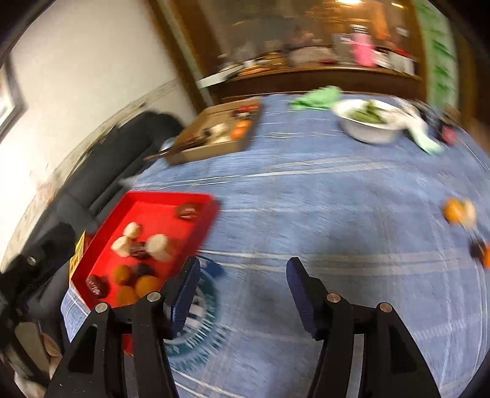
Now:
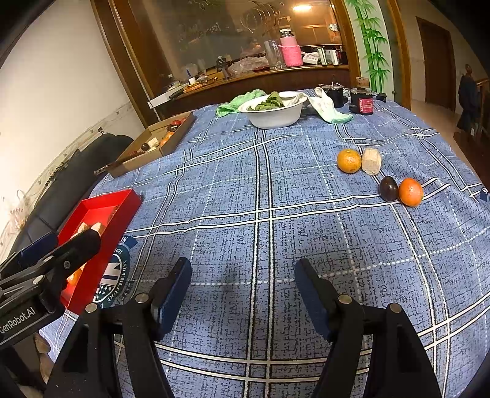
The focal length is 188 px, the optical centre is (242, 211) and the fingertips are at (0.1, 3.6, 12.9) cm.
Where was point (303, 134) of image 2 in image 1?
[408, 163]
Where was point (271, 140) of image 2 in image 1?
[379, 162]
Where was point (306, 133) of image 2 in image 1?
[409, 162]
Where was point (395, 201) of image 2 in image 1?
[479, 263]
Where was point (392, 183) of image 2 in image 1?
[483, 247]
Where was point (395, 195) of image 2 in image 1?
[480, 258]
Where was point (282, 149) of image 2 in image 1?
[395, 179]
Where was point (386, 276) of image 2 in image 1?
out of view
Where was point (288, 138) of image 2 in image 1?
[397, 165]
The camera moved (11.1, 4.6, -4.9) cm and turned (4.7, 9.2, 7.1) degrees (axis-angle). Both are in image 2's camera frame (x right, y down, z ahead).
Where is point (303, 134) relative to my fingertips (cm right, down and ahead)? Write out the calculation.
In image 1: (408, 163)
Lens distortion: too large to triangulate
Depth by eye ≈ 29.8 cm
Right of the camera ≈ 10.7 cm
Down from the camera ≈ -13.4 cm
From the fingertips = (right, down, depth) - fingertips = (10.7, -13.4, 29.8) - (0.1, 3.6, 12.9) = (10.6, -17.0, 16.9) cm
Between the fingers? no
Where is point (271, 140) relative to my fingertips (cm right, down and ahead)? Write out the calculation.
In image 1: (379, 162)
Lens distortion: too large to triangulate
Depth by eye ≈ 31.3 cm
Right of the camera ≈ 5.2 cm
Down from the camera ≈ -12.6 cm
From the fingertips = (right, down, depth) - fingertips = (5.2, -12.6, 31.3) - (0.1, 3.6, 12.9) = (5.1, -16.2, 18.4) cm
Between the fingers? no
